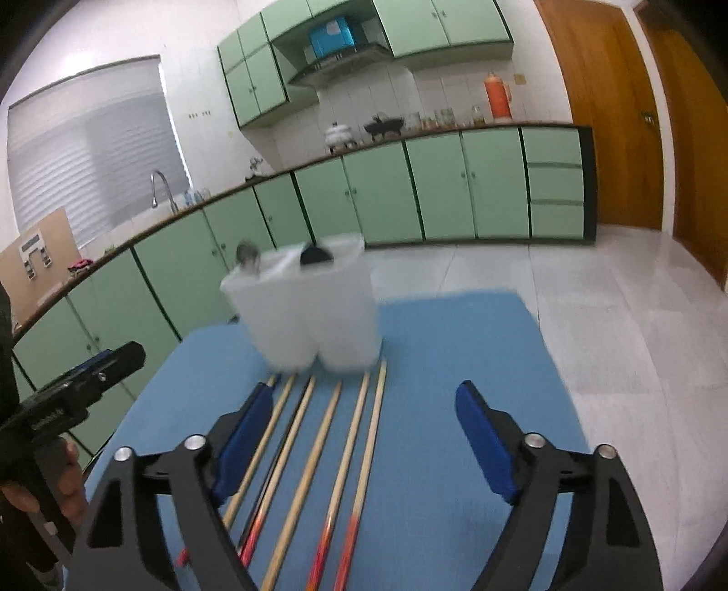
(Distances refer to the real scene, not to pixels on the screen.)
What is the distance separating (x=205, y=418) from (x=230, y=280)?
170 mm

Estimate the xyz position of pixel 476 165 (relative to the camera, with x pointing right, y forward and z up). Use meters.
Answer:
(0.679, 1.431, 0.874)

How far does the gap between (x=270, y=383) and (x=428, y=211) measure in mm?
1721

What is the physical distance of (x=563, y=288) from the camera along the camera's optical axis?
1099 mm

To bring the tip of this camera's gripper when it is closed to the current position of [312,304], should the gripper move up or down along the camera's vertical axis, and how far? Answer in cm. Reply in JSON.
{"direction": "up", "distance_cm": 4.1}

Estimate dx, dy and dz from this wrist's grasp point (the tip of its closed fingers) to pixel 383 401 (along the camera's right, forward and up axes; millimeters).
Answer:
(17, 122, -50)

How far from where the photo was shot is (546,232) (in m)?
1.458

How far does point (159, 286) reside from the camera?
1186 millimetres

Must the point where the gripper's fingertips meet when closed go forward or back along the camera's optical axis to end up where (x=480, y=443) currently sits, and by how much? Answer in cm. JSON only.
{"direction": "back", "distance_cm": 4.8}

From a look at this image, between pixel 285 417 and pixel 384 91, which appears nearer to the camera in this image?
pixel 285 417

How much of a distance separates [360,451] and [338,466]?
0.072ft

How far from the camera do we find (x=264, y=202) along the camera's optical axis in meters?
1.796

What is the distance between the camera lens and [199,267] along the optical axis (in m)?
1.391

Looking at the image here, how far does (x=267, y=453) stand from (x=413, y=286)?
1.334m

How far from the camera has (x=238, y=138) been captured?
6.728 feet

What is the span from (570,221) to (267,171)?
8.493 ft

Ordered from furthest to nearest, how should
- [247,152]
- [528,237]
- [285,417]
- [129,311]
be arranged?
[247,152] → [528,237] → [129,311] → [285,417]

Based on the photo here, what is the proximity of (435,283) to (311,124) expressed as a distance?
1997mm

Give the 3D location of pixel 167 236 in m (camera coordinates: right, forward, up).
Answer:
(-1.060, 1.193, 0.393)

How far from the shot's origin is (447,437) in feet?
0.658

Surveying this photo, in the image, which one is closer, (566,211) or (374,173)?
(566,211)

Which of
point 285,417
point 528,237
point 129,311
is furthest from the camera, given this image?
point 528,237

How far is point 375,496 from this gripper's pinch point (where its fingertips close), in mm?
110

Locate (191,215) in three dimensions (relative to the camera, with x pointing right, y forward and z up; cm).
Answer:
(-98.4, 130.0, 53.6)

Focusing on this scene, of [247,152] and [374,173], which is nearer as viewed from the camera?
[374,173]

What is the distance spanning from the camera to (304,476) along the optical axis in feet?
0.636

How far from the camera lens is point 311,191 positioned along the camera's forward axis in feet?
6.683
